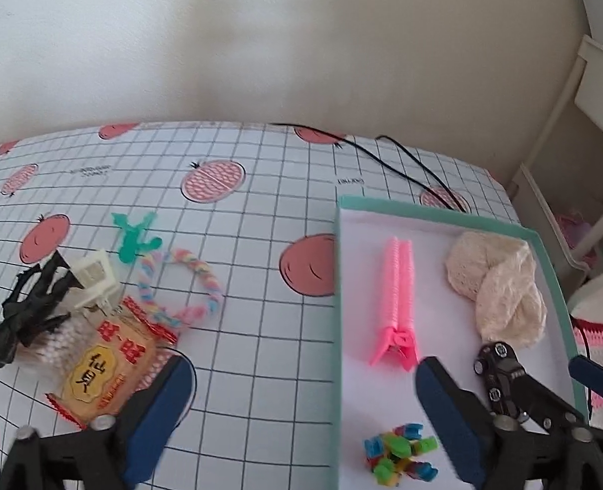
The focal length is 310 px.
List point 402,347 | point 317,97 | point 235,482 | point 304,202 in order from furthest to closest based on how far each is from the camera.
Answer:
point 317,97 > point 304,202 > point 402,347 > point 235,482

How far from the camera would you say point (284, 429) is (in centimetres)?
15.6

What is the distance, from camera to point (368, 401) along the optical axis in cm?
16.8

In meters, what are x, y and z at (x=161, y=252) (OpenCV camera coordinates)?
(-0.108, 0.004, 0.220)

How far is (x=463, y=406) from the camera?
67 millimetres

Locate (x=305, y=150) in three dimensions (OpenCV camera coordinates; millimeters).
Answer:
(4, -102, 320)

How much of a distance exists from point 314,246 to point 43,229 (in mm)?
266

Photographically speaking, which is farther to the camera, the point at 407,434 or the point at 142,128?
the point at 142,128

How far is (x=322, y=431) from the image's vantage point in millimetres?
158

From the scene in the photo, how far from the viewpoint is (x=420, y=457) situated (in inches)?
5.75

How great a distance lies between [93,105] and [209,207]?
0.344 m

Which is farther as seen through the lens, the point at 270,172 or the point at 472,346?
the point at 270,172

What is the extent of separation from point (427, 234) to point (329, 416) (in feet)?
0.570

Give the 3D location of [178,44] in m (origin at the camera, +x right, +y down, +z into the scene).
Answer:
(-0.161, -0.274, 0.323)

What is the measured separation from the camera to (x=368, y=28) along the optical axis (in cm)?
28.3

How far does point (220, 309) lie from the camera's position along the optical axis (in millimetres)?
198

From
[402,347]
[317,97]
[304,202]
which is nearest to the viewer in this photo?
[402,347]

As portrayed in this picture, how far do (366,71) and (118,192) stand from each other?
306 mm

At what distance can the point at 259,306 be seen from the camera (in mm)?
203

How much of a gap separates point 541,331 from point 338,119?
1.097 ft

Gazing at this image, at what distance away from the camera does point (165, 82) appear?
1.193ft

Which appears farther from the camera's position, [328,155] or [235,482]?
[328,155]

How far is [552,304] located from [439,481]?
7.48 inches
